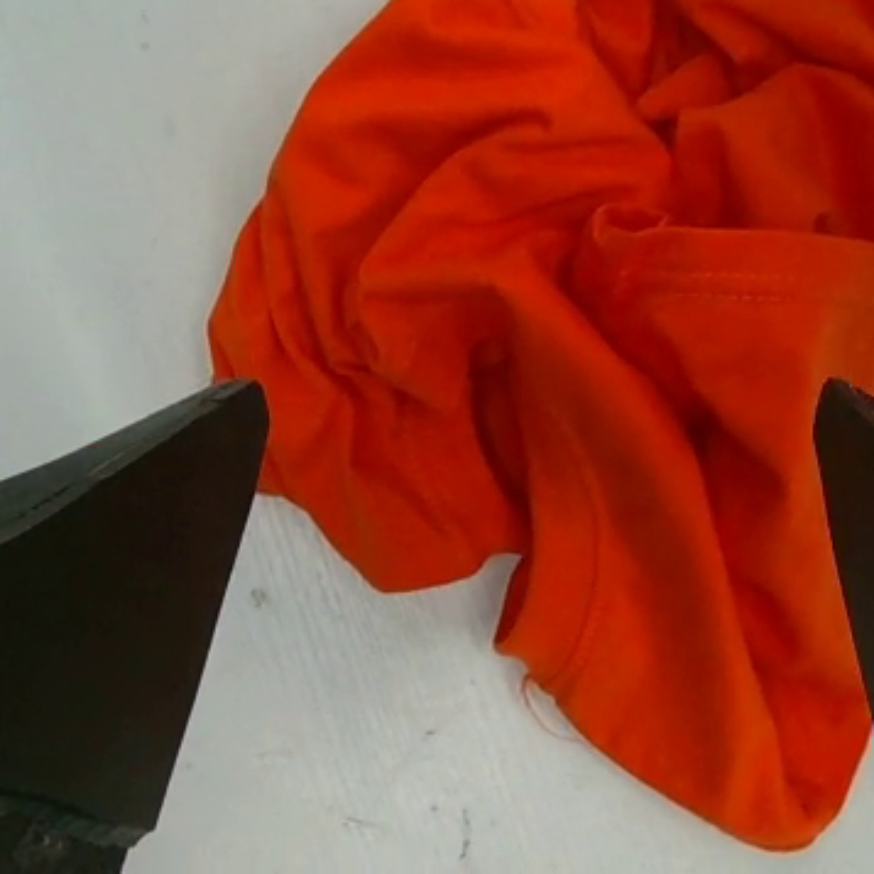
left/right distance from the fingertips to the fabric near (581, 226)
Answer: 6 mm to the right
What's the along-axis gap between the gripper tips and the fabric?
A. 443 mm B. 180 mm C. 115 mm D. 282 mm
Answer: C
